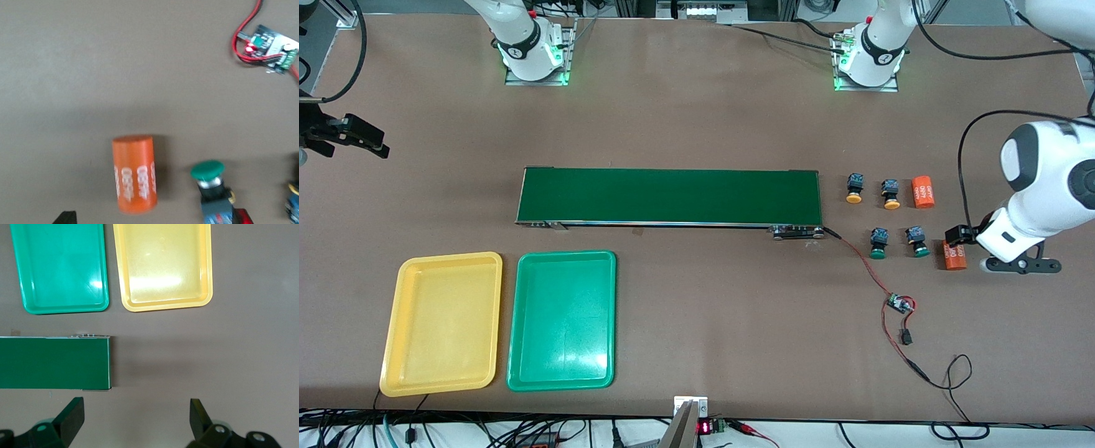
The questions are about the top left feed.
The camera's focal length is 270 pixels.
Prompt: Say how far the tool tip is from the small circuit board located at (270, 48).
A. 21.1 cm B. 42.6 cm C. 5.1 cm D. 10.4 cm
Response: A. 21.1 cm

